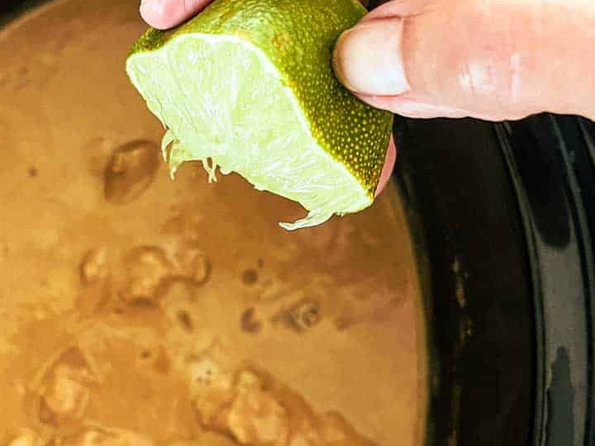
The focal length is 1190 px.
The lime peel seen at (266, 94) — depth?
Roughly 24 cm.
The surface at (222, 438) or the surface at (587, 223), which one's closer?
Pretty sure it's the surface at (587, 223).
10 cm — is the surface at (540, 270) closer than that to the camera?
No
Depth reading at the surface at (313, 445)?
Its depth is about 36 cm.
Estimate, in the real 3D scene, the distance from the lime peel seen at (266, 94) to the surface at (540, 270).
My estimate is 10 cm.
